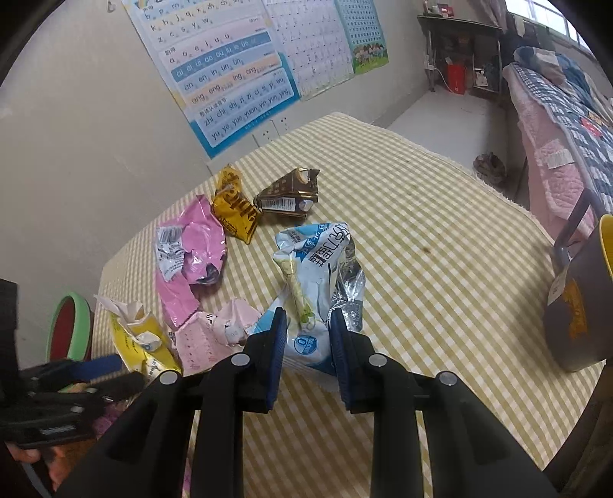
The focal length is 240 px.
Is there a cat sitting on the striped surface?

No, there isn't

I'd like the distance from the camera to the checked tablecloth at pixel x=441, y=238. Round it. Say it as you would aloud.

Seven inches.

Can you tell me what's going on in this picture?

A black two-fingered gripper is reaching toward a blue and white wrapper on a striped surface, with other crumpled wrappers nearby and calendars on the wall.

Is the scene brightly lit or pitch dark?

Fairly bright, with daylight

